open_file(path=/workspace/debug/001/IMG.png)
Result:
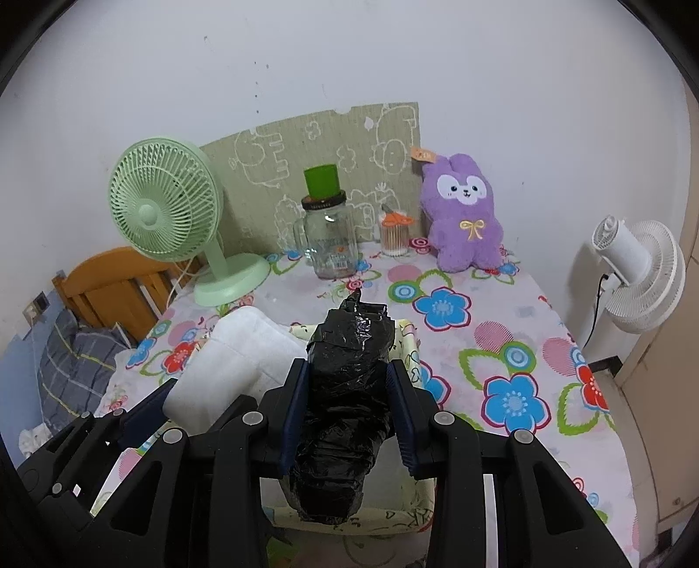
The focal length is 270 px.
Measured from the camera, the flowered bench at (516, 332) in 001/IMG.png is 298 millimetres away.
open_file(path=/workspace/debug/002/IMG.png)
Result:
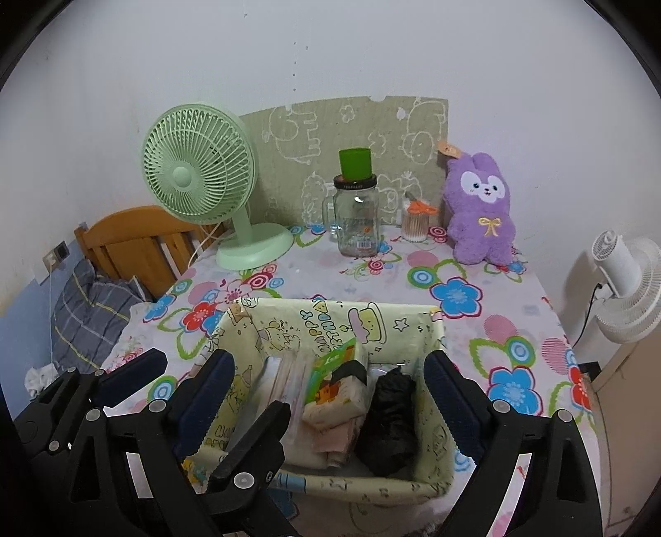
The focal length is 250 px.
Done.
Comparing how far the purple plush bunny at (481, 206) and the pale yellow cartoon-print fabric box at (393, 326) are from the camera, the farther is the purple plush bunny.
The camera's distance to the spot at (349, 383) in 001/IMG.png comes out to 107 millimetres.
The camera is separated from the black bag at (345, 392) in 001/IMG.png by 105 millimetres.
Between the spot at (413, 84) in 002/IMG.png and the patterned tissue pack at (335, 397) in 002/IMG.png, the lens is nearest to the patterned tissue pack at (335, 397) in 002/IMG.png.
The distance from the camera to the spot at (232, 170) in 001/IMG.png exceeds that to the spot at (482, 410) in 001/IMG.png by 258 millimetres.
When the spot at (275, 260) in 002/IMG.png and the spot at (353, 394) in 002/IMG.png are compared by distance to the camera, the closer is the spot at (353, 394) in 002/IMG.png.
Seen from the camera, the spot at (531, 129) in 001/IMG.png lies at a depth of 375 millimetres.
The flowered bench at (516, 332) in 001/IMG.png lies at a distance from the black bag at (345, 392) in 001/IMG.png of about 292 millimetres.
